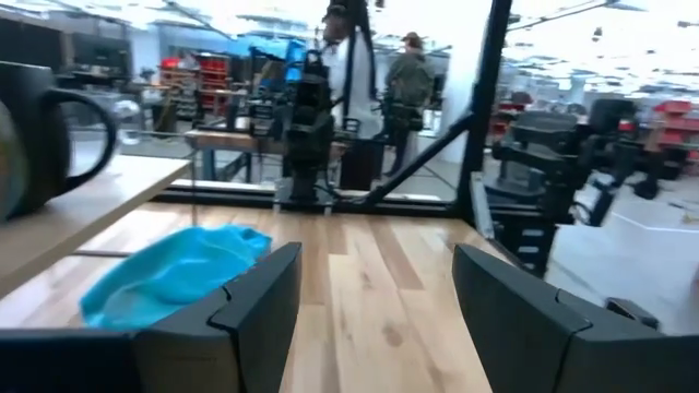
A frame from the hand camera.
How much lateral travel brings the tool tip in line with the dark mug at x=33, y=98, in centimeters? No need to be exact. Left 23 centimeters.
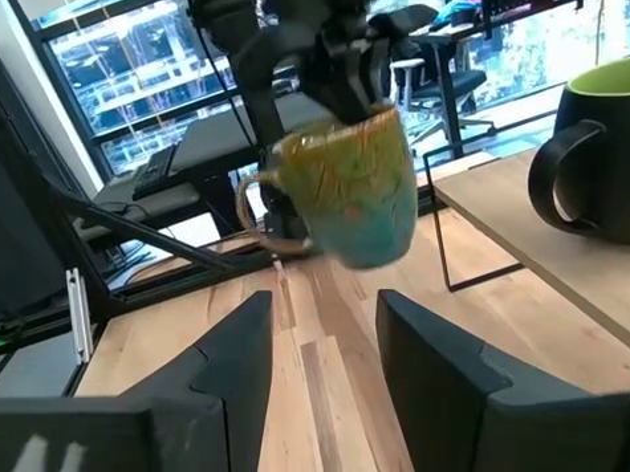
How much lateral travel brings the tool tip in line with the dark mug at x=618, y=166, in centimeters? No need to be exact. Right 18 centimeters.
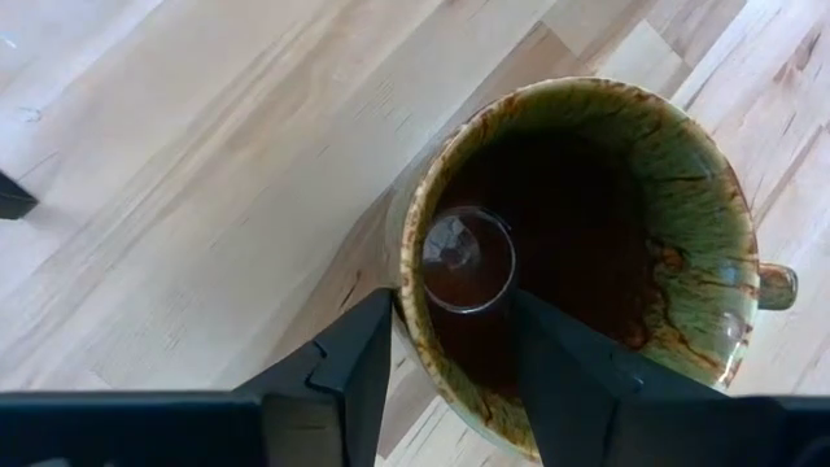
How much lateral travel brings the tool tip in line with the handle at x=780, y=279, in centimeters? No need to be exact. Right 10 centimeters.
